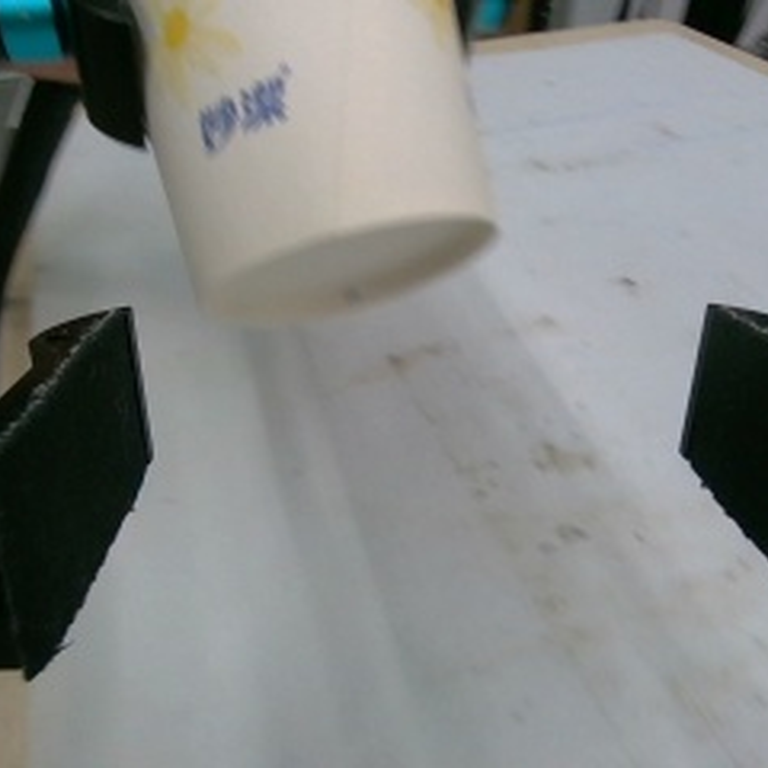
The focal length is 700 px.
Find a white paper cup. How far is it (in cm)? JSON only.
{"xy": [318, 142], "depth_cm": 10.0}
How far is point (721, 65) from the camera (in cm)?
52.2
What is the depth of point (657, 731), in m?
0.17
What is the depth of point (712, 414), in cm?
10.1
